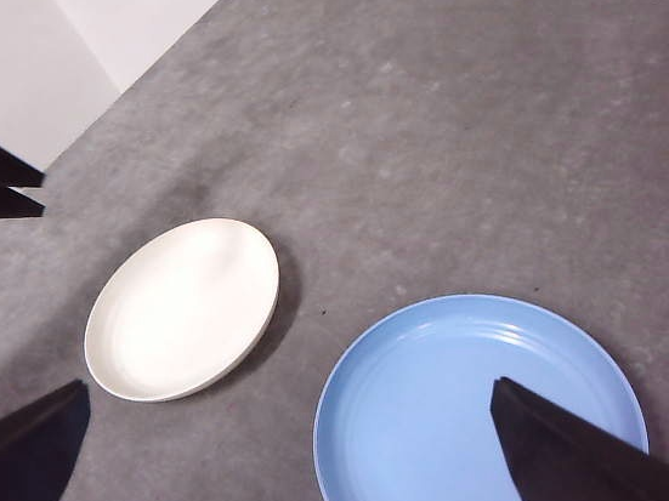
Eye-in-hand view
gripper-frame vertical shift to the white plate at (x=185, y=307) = 157 mm down.
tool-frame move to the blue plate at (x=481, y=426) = 125 mm right, 158 mm down, 195 mm forward.
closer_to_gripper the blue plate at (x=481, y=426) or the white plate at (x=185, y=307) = The blue plate.
